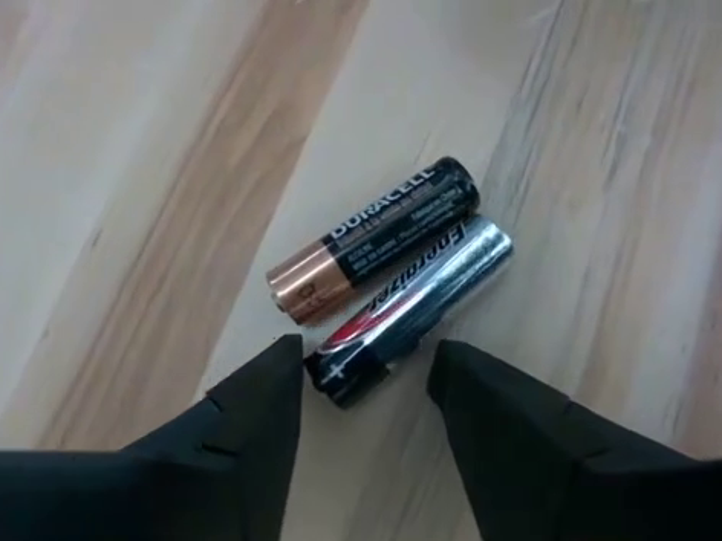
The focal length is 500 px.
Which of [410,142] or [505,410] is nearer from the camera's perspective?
[505,410]

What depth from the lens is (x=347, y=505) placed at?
0.335ft

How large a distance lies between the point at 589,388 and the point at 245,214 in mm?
83

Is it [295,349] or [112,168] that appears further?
[112,168]

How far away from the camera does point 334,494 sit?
0.10 m

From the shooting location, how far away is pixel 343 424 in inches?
4.14

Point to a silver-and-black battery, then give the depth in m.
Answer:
(409, 304), 0.102 m

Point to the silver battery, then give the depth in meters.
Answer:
(340,372), 0.100 meters

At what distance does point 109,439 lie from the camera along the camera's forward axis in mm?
107

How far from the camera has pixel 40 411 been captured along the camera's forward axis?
0.358ft

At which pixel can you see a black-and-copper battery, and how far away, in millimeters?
(370,243), 105 millimeters

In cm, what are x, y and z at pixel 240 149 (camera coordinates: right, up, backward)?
(-2.9, 2.9, -11.8)

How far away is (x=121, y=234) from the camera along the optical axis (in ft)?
0.38

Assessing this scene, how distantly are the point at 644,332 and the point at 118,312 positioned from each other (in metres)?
0.12

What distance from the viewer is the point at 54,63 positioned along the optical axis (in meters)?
0.13

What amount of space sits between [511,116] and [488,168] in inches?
0.53

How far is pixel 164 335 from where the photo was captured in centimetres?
11.1

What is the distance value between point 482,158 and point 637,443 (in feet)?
0.23

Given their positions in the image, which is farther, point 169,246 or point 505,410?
point 169,246

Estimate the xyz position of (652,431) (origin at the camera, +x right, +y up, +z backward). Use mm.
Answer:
(58, -32, -101)
